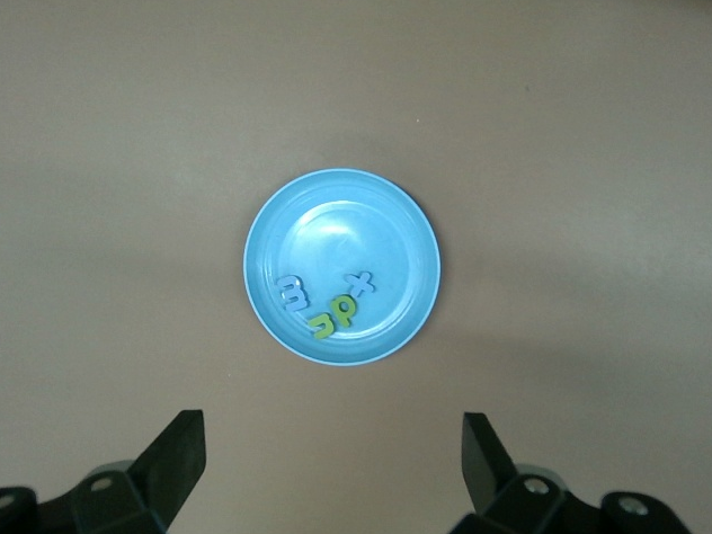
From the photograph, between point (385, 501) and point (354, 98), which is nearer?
point (354, 98)

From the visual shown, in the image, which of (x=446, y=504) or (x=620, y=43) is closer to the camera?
(x=620, y=43)

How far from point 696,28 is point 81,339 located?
0.716 metres

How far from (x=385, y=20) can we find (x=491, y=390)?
395 millimetres

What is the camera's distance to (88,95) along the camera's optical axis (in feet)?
1.569

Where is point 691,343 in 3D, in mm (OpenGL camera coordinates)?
(339, -77, -433)

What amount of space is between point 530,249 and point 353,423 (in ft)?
0.872

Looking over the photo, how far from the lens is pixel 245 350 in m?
0.488

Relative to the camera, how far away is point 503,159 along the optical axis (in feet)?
1.429

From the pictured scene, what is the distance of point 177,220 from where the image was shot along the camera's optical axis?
481 millimetres

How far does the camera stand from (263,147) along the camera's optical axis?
1.517 feet

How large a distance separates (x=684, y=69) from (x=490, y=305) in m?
0.288

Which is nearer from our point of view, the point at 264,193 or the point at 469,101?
the point at 469,101

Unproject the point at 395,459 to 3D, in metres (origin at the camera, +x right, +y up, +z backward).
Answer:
(0.045, -0.214, -0.481)

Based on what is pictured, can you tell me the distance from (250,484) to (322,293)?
0.245m

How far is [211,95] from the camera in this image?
46.3 cm

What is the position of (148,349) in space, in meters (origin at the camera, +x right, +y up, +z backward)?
(-0.239, -0.095, -0.501)

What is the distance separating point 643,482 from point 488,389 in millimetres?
191

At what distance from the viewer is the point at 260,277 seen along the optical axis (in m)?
0.462

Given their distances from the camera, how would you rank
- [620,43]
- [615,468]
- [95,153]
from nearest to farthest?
[620,43], [615,468], [95,153]

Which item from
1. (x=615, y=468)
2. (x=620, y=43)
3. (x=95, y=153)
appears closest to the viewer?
(x=620, y=43)

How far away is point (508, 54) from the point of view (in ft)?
1.396

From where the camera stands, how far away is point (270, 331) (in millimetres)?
452
